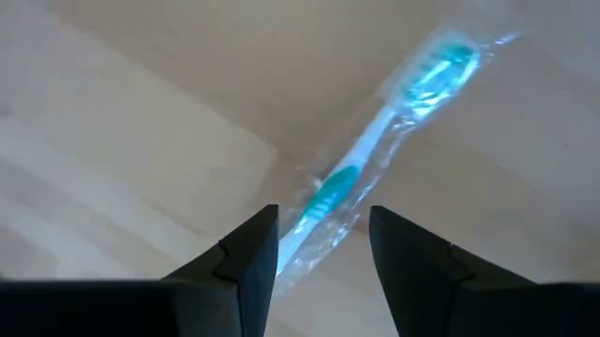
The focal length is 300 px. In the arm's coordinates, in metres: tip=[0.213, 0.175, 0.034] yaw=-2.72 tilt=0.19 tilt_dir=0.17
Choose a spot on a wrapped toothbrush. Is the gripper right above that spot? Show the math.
Wrapped toothbrush: at (376, 140)
Spot straight below the gripper: (336, 177)
Gap right in the picture ≈ 0.018 m
Gap up in the picture ≈ 0.020 m
Picture right, in the arm's axes = (cos(yaw), sin(yaw)) = (cos(-2.72), sin(-2.72)) = (-0.912, -0.409)
Picture up, in the arm's axes = (-sin(yaw), cos(yaw)) = (0.409, -0.912)
Move = gap right × picture right + gap up × picture up = 0.018 × (-0.912, -0.409) + 0.020 × (0.409, -0.912) = (-0.008, -0.026) m
New position = tip + move = (0.213, 0.175) + (-0.008, -0.026) = (0.205, 0.149) m
Length of the move = √((-0.008)² + (-0.026)²) = 0.027 m
Lined up (within 0.02 m)? 0.027 ≥ 0.02, so no
